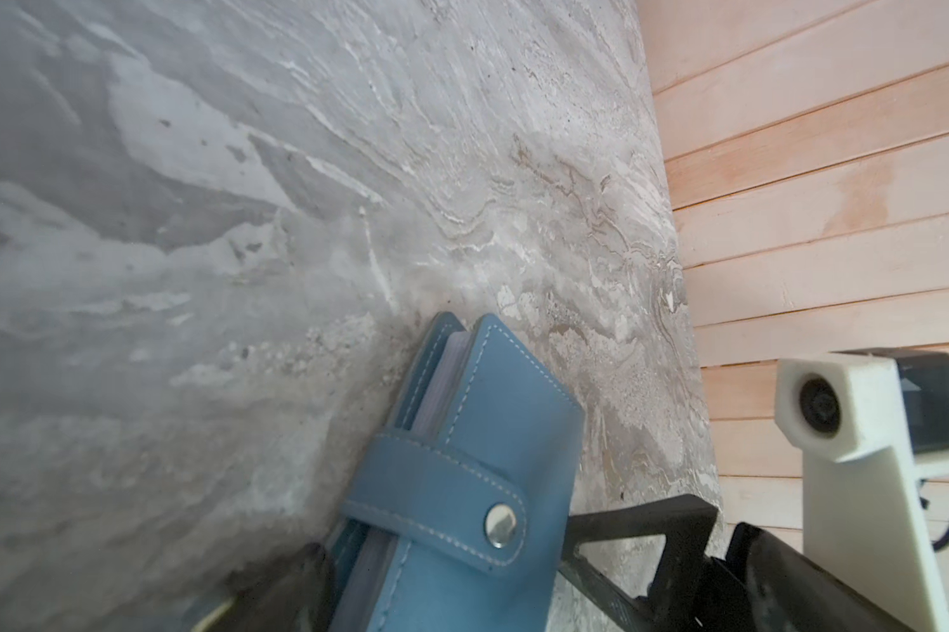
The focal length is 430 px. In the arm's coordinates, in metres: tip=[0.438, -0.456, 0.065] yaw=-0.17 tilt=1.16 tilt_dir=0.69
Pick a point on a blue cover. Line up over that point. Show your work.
Blue cover: pixel (462, 606)
Going straight down, the gripper lands at: (466, 556)
Error right in the image ~ 0.004 m
Error up in the image ~ -0.011 m
Image right, in the arm's axes = (cos(yaw), sin(yaw)) = (cos(-0.17), sin(-0.17)) = (0.986, -0.169)
Image up, in the arm's axes = (-sin(yaw), cos(yaw)) = (0.169, 0.986)
Move = error right * image right + error up * image up = 0.004 * (0.986, -0.169) + (-0.011) * (0.169, 0.986) = (0.002, -0.012) m
Target = tip + move = (0.438, -0.456) + (0.002, -0.012) = (0.440, -0.468) m
Distance to move = sqrt(0.002**2 + (-0.012)**2) = 0.012 m
Lined up before the move (within 0.02 m)? 0.012 < 0.02, so yes
